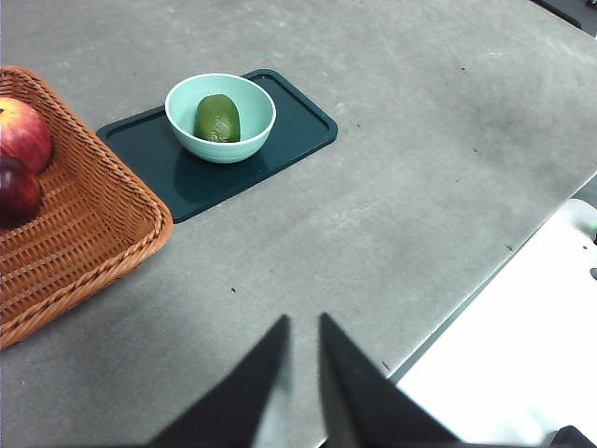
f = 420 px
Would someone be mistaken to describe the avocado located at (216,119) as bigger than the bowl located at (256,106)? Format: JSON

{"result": "yes"}

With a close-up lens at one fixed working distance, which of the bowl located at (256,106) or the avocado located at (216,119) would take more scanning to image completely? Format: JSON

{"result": "the bowl"}

